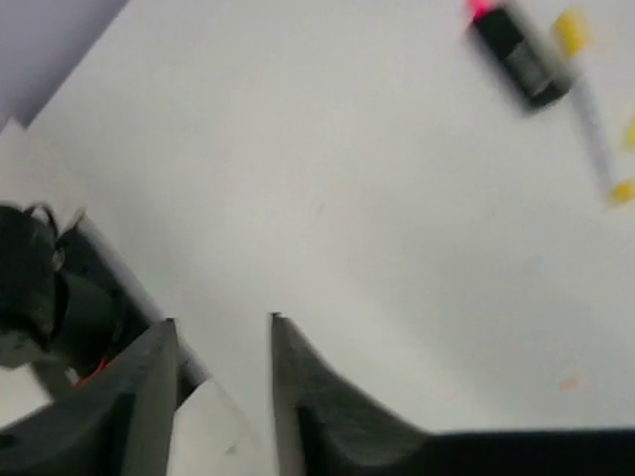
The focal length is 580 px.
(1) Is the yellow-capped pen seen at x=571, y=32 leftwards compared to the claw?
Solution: No.
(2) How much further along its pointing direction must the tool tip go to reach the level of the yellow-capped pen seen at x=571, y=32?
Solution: I'd say 22.8 centimetres.
